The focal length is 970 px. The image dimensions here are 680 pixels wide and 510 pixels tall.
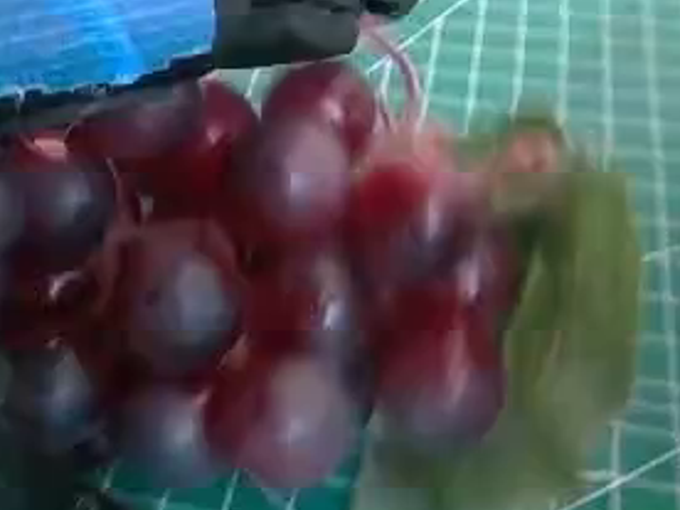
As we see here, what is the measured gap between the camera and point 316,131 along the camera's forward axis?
130 mm

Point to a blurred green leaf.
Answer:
[540, 314]

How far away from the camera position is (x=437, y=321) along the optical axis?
0.132m

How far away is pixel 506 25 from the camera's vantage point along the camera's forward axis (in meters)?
0.245

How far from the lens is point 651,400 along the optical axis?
18.2cm

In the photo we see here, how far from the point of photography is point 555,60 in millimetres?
236

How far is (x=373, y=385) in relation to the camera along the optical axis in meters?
0.133

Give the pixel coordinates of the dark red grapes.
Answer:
[225, 284]

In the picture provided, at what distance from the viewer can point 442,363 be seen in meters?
0.130

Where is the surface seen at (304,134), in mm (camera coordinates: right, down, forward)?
(-5, -16, 129)

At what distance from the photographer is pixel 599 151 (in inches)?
8.46
